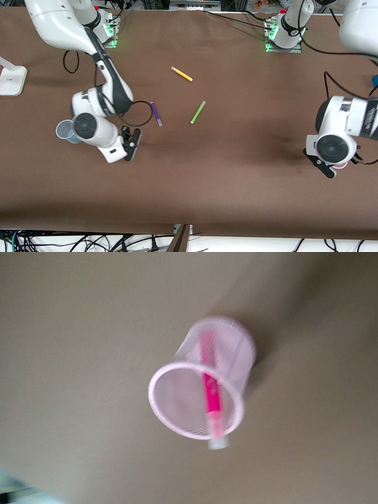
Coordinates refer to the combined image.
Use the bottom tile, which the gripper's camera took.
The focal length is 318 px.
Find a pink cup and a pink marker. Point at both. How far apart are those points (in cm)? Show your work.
Pink cup: pixel (186, 412), depth ≈ 33.2 cm
Pink marker: pixel (211, 393), depth ≈ 30.7 cm
Offset in the image plane ≈ 3.3 cm
Depth offset = 33.2 - 30.7 = 2.5 cm
Straight-line distance = sqrt(offset in the image plane^2 + depth offset^2) = sqrt(3.3^2 + 2.5^2) = 4.1 cm
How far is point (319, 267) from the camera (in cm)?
28.0
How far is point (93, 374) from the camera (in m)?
0.418
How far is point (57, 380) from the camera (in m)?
0.438
